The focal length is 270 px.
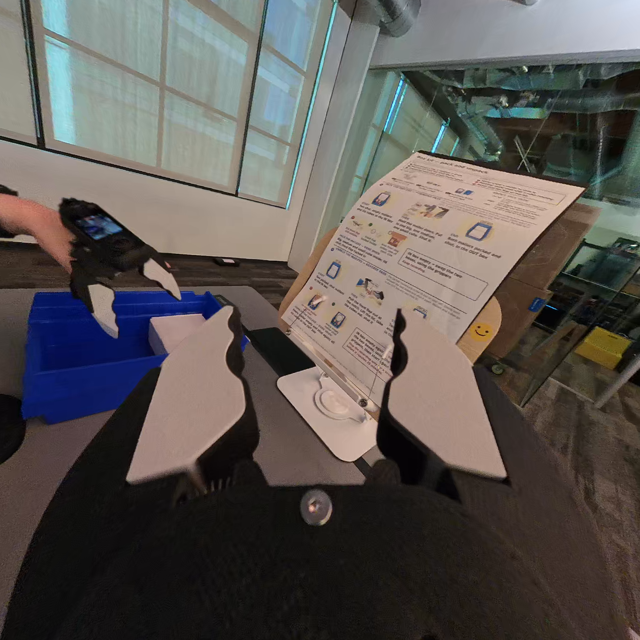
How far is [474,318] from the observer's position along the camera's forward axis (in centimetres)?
34.9

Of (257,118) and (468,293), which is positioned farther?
(257,118)

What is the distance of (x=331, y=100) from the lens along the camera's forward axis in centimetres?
311.9

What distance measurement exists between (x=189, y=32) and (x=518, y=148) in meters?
4.914

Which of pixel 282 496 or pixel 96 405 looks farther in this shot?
pixel 96 405

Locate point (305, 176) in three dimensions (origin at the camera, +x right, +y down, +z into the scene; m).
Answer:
(-0.182, -1.852, 3.458)

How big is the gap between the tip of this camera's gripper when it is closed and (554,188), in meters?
0.458

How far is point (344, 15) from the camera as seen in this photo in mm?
2788

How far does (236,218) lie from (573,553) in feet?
11.423

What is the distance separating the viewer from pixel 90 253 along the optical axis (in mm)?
343

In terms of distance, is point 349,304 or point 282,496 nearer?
point 282,496

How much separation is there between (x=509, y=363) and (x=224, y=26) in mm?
4055

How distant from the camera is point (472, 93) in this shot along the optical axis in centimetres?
337.9

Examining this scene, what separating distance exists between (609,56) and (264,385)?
9.667 ft

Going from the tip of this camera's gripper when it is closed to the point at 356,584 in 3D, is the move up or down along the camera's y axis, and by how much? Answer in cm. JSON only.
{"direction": "down", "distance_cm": 4.7}

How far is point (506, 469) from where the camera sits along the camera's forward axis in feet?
0.197

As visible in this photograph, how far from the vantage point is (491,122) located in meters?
4.190

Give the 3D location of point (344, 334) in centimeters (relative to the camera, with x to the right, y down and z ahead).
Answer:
(4.2, 2.4, 45.0)

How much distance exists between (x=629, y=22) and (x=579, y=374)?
3.618 meters

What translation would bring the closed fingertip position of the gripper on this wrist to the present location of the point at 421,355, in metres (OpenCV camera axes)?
(0.037, 0.019, -0.052)

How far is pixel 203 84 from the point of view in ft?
7.875

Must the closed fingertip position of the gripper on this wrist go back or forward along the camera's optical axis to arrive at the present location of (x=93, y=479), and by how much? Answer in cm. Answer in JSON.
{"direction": "back", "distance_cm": 8.7}

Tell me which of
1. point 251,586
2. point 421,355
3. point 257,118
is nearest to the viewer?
point 251,586

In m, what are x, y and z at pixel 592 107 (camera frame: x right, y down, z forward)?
(3.019, -2.361, 2.978)

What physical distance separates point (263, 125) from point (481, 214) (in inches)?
129.07

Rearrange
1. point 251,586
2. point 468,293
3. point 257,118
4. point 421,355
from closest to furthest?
1. point 251,586
2. point 421,355
3. point 468,293
4. point 257,118

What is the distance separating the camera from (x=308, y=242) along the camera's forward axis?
3623 mm
